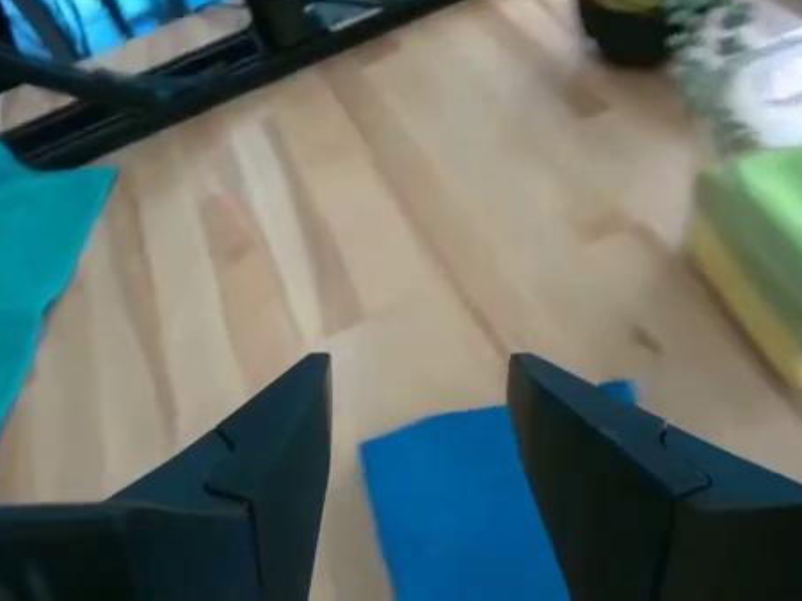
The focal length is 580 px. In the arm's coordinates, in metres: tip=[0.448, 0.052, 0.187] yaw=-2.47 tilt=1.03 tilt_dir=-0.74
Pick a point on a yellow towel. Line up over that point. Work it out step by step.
Yellow towel: at (783, 333)
Where the gripper would land: (506, 574)
Gap right in the image ≈ 0.137 m
Gap up in the image ≈ 0.088 m
Image right, in the arm's axes = (cos(yaw), sin(yaw)) = (cos(-2.47), sin(-2.47)) = (-0.783, -0.622)
Image up, in the arm's axes = (-sin(yaw), cos(yaw)) = (0.622, -0.783)
Move = gap right · image right + gap up · image up = 0.137 · (-0.783, -0.622) + 0.088 · (0.622, -0.783) = (-0.053, -0.154) m
Goal = tip + move = (0.448, 0.052) + (-0.053, -0.154) = (0.395, -0.102) m
Length of the move = √((-0.053)² + (-0.154)²) = 0.163 m
Lined up to begin with (within 0.02 m)? 0.163 ≥ 0.02, so no
